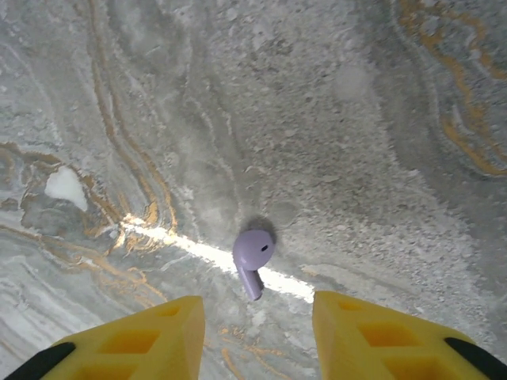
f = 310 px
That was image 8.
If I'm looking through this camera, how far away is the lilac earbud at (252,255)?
Depth: 13.0 cm.

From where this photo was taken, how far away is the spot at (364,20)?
Maybe 10.1 cm.

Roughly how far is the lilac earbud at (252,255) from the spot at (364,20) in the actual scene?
approx 9.5 cm

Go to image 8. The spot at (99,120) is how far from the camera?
Maybe 12.6 cm.

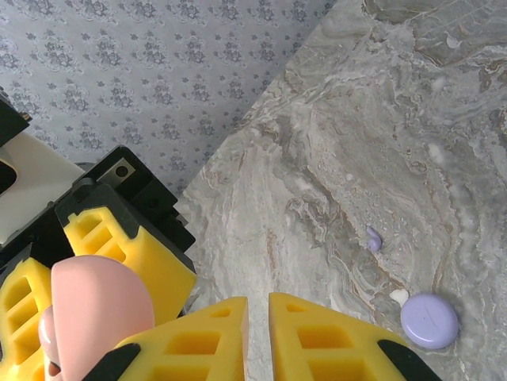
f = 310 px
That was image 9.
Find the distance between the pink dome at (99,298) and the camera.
It's 7.5 cm away.

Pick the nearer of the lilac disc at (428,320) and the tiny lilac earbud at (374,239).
Closer: the lilac disc

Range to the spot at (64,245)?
That's 14.8 cm.

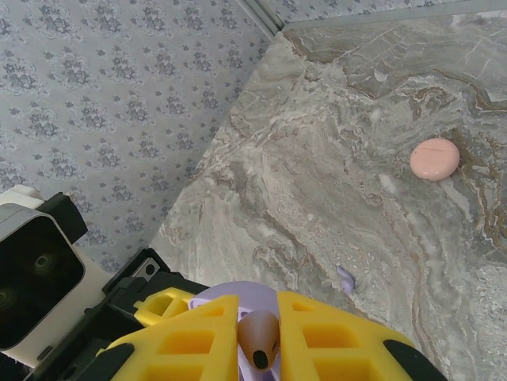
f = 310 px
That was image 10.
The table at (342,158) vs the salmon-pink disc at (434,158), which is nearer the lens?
Looks like the salmon-pink disc.

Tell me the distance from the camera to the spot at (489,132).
About 33.1 cm from the camera.

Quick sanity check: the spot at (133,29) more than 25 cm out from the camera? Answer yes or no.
Yes

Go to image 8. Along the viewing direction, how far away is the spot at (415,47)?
It's roughly 10.1 cm from the lens.

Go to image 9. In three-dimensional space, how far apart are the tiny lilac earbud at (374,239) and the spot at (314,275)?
Looks like 9.4 cm.

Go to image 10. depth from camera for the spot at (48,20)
Its depth is about 52.9 cm.

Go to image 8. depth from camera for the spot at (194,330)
8.3 cm from the camera.

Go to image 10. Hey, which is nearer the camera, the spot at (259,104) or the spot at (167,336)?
Should be the spot at (167,336).

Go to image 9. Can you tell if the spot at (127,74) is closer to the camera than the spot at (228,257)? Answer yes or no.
No

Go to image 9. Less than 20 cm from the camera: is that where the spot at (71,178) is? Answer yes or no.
Yes

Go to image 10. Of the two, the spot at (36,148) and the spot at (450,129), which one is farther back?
The spot at (36,148).

